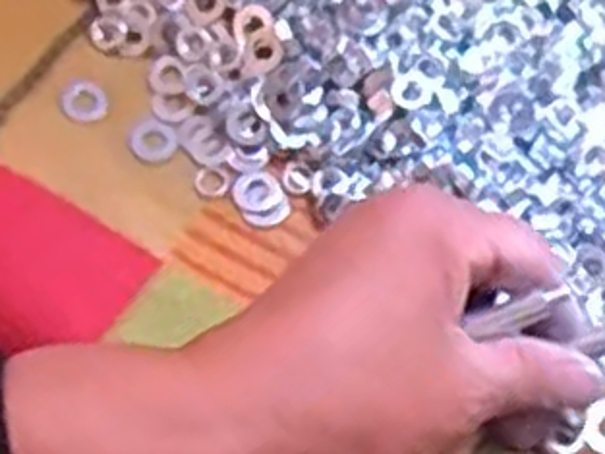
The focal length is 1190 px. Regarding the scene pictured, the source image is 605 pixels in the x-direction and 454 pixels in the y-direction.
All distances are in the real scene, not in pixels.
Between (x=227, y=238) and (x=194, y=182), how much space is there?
0.024 metres

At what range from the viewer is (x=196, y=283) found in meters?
0.410

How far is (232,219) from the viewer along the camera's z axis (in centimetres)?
42.1

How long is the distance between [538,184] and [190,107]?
0.426ft

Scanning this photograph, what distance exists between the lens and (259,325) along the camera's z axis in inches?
12.76

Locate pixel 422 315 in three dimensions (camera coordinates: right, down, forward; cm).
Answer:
(3.2, 2.4, 31.8)

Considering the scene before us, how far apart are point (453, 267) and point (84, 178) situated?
15.7 cm

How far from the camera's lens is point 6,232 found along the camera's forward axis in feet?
1.350

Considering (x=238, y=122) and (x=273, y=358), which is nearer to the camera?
(x=273, y=358)

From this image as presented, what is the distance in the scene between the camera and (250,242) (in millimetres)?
419

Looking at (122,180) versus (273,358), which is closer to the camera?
(273,358)

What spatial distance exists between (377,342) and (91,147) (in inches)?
6.36

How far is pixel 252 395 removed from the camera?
30.9 centimetres

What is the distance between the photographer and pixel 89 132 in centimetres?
43.4

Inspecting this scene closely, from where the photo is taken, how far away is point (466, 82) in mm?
412

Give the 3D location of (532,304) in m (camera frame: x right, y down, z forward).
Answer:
(0.068, 0.023, 0.347)

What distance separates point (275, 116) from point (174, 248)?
2.34 inches

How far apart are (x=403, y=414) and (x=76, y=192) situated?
0.539ft

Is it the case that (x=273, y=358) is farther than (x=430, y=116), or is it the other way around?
(x=430, y=116)

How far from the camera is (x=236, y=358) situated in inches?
12.46

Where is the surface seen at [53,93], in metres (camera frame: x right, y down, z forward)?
(-0.090, -0.048, 0.436)
